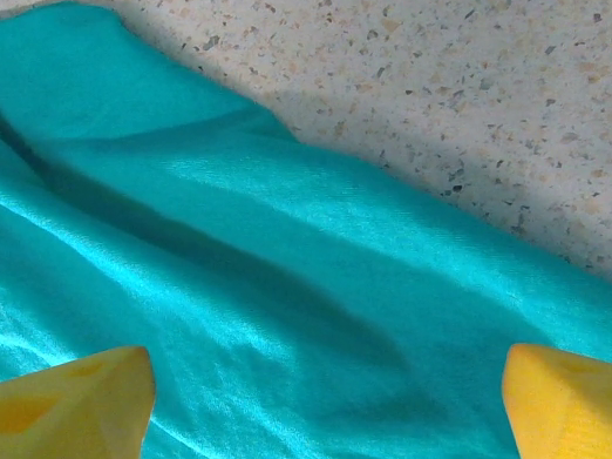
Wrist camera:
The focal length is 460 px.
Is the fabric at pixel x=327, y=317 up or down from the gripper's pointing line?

down

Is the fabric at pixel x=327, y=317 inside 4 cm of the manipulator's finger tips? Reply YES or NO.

NO

